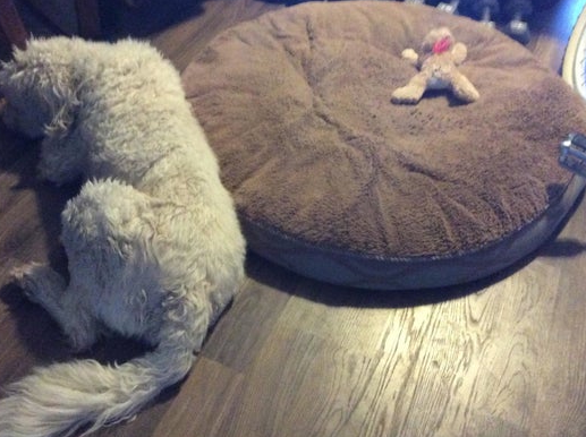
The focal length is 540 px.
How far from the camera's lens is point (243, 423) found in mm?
1057

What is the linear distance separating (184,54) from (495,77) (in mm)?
974

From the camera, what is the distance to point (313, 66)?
5.16 ft

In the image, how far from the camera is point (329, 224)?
1214 millimetres

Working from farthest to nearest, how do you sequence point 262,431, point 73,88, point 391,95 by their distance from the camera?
point 391,95, point 73,88, point 262,431

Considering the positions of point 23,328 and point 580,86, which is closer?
point 23,328

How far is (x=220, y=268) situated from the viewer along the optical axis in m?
1.04

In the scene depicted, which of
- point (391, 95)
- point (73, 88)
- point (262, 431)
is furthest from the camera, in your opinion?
point (391, 95)

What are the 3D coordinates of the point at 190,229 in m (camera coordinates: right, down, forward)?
(-0.19, 0.02, 1.01)

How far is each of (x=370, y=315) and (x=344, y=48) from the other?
0.83 meters

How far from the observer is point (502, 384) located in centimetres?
116

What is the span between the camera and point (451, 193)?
129 centimetres

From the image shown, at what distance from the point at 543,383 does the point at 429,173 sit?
1.70 ft

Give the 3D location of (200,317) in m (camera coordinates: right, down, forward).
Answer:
(-0.17, 0.18, 1.01)

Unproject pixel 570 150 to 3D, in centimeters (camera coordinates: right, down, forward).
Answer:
(62, -15, 124)

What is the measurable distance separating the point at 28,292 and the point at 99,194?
292 millimetres

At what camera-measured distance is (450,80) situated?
153 centimetres

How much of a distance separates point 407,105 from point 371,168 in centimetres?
29

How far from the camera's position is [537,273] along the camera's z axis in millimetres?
1341

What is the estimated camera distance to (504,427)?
1.11 m

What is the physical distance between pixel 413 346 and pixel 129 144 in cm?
75

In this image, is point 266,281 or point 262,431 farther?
point 266,281

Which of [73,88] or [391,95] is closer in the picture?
[73,88]
